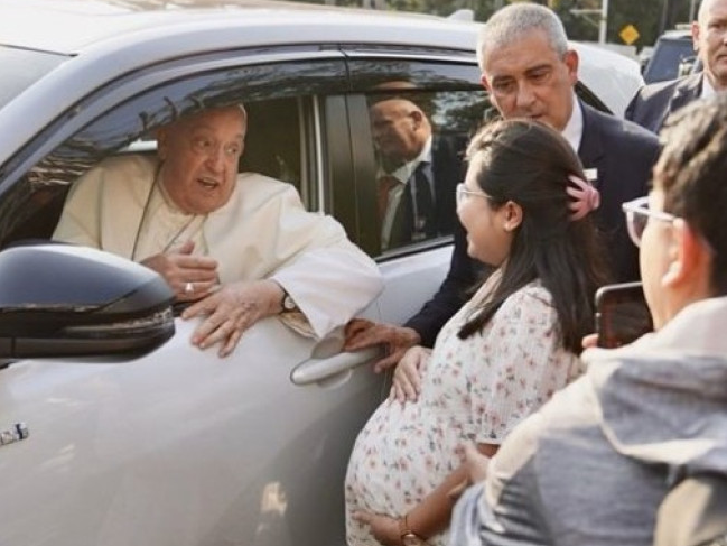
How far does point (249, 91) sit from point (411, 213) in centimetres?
72

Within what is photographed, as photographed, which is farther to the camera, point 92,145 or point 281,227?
point 281,227

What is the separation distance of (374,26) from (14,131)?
1.26 metres

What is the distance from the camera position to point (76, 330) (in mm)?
1922

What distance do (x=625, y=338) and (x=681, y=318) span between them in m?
0.58

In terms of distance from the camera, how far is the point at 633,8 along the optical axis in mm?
77971

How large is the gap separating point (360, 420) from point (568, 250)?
59 cm

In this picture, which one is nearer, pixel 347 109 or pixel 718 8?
pixel 347 109

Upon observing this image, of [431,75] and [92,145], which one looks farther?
[431,75]

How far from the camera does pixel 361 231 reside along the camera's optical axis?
3.02 m

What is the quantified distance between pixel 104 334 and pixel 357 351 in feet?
2.88

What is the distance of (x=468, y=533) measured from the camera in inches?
58.1

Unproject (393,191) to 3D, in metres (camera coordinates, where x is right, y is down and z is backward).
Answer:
(0.08, -0.21, -3.17)

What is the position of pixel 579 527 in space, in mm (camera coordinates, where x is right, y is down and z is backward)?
(222, 261, -1293)

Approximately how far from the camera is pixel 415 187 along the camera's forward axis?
3.27 metres

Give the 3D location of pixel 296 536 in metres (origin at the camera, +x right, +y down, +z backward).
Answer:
(-0.14, 0.54, -2.58)

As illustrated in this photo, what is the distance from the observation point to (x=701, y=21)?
5517mm

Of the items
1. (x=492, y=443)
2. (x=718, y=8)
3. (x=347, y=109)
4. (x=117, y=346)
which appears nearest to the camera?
(x=117, y=346)

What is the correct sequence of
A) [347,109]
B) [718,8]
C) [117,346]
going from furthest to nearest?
1. [718,8]
2. [347,109]
3. [117,346]

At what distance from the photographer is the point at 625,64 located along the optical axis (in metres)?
4.62

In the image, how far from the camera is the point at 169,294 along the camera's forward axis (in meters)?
2.01

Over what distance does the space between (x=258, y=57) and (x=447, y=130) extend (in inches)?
33.9

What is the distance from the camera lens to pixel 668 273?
134 cm
